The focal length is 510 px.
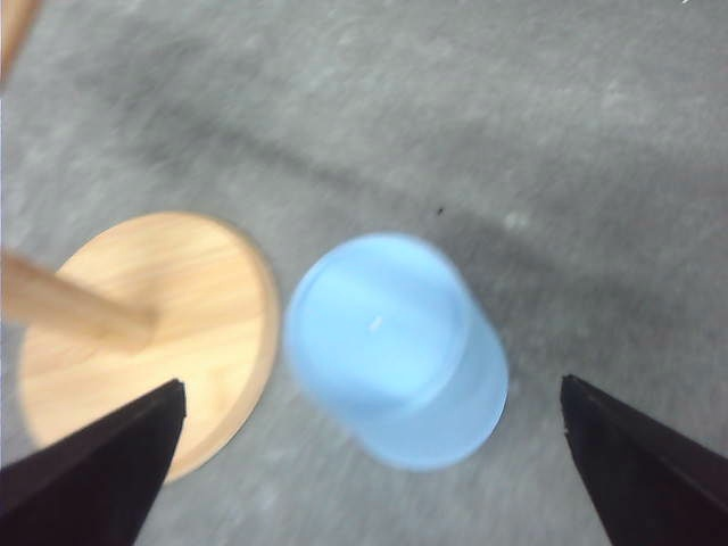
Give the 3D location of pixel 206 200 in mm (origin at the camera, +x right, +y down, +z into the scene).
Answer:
(-102, -43, 314)

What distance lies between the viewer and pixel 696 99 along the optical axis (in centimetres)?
27.2

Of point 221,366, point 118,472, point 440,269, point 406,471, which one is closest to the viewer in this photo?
point 118,472

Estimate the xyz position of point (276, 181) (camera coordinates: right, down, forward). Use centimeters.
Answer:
(-5.8, -5.4, 30.8)

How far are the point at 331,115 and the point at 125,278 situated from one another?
0.503 feet

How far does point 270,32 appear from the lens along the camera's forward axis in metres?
0.350

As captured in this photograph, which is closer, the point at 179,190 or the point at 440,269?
the point at 440,269

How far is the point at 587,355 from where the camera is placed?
240mm

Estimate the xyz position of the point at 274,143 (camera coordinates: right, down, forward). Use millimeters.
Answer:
(-61, -79, 318)

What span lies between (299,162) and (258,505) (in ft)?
0.619

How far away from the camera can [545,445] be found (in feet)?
0.756

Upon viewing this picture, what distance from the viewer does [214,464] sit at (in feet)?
0.848

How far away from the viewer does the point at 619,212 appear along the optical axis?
260 mm

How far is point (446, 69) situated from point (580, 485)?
10.42 inches

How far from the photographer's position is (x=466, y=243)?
270 mm

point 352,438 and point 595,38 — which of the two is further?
point 595,38

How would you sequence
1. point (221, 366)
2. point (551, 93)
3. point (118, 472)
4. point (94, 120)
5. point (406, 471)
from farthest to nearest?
point (94, 120), point (551, 93), point (221, 366), point (406, 471), point (118, 472)

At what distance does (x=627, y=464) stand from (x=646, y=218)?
0.658ft

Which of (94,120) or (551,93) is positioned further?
(94,120)

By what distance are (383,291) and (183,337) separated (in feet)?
0.517

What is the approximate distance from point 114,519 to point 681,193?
0.893 ft

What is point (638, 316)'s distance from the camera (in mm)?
242

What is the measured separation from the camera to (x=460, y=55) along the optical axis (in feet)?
1.024
